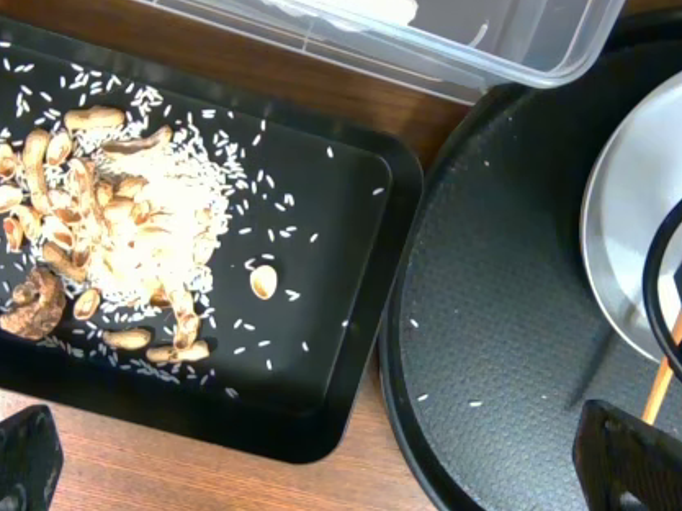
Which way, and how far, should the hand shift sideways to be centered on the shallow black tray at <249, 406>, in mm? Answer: 45 millimetres left, approximately.
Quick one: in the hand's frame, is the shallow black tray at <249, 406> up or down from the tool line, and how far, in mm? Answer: You'd move 165 millimetres down.
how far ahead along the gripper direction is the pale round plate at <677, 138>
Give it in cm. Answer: 23.3 centimetres in the pointing direction.
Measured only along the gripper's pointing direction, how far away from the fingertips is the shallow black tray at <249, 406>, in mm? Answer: Still 181 millimetres.
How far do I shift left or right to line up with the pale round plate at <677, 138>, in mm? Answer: 208 millimetres right, approximately.
